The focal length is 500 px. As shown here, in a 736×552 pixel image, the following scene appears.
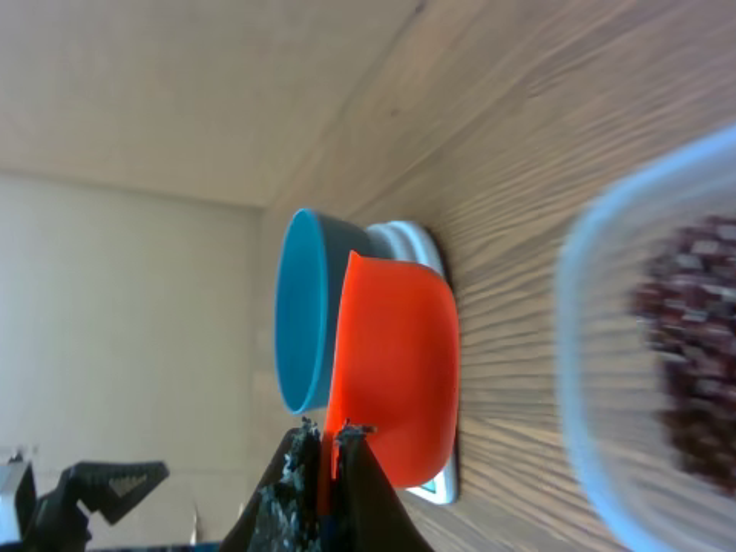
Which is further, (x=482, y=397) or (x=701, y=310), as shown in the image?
(x=482, y=397)

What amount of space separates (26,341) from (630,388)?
43.69 inches

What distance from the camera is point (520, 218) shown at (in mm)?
317

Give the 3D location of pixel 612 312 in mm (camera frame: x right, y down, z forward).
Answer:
(118, 17, 249)

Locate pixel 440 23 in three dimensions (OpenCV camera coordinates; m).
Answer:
(0.062, -0.218, 0.432)

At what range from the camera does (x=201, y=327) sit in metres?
1.135

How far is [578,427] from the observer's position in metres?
0.262

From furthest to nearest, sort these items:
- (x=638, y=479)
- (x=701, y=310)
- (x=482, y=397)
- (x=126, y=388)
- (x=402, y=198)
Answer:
(x=126, y=388)
(x=402, y=198)
(x=482, y=397)
(x=638, y=479)
(x=701, y=310)

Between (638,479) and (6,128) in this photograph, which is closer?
(638,479)

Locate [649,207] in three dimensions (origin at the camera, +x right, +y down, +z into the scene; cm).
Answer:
(8.5, -2.1, 15.6)

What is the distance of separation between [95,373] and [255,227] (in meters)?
0.480

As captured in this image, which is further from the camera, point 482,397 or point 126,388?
point 126,388

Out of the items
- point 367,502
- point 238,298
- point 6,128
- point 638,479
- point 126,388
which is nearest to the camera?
point 367,502

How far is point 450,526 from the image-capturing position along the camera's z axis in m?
0.359

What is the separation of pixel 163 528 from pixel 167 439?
198 millimetres

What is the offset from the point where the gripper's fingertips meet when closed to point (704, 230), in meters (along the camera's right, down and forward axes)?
(0.111, -0.048, 0.066)

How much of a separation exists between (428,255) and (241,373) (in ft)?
2.931

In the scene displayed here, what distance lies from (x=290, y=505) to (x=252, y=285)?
3.809 ft

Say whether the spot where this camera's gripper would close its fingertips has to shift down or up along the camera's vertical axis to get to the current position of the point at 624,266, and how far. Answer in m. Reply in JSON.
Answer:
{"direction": "up", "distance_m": 0.038}

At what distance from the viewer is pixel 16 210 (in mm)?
954

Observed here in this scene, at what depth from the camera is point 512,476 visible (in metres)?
0.304

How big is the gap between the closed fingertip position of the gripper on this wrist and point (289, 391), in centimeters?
35.0

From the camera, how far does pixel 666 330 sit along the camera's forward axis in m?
0.176

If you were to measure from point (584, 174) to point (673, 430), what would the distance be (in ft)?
0.470

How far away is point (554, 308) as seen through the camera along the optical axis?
0.285 metres

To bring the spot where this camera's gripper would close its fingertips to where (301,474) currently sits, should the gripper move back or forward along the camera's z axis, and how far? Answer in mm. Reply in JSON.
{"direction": "back", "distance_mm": 23}

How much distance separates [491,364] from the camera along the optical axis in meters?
0.331
